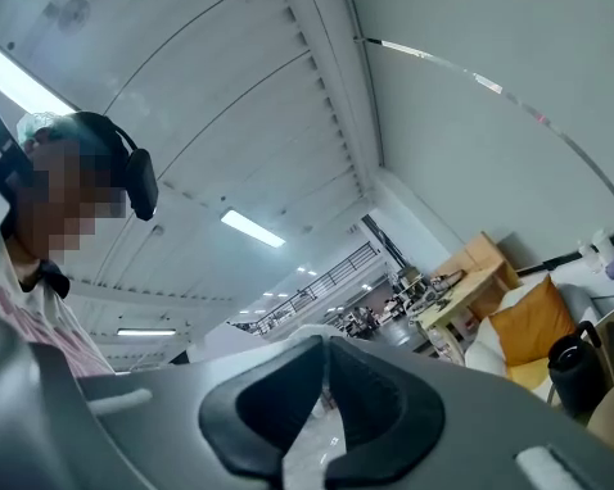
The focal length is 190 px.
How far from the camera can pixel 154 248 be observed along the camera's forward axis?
2.24 m

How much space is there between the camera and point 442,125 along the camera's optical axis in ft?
3.66

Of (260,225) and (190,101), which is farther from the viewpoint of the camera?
(260,225)

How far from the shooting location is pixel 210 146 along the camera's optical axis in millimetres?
1689

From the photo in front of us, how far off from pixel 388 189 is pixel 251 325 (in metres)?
5.24

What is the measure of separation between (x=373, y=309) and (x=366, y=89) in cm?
502.4

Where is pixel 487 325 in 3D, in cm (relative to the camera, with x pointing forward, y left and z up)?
(95.0, -121.2, -56.0)

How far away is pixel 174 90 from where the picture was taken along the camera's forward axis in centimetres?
114.5

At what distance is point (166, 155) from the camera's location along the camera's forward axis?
1529 millimetres

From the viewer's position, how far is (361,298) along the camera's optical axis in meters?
5.27

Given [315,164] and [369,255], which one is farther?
[369,255]

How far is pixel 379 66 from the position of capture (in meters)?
1.19

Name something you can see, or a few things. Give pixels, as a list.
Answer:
- black teapot (572,371)

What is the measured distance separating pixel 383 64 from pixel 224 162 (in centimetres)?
173.9

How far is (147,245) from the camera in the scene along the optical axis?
2.14 metres

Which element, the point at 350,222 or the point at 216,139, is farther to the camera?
the point at 350,222

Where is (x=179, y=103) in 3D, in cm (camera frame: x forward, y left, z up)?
(124.4, 106.9, 114.0)

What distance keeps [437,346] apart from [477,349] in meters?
0.95
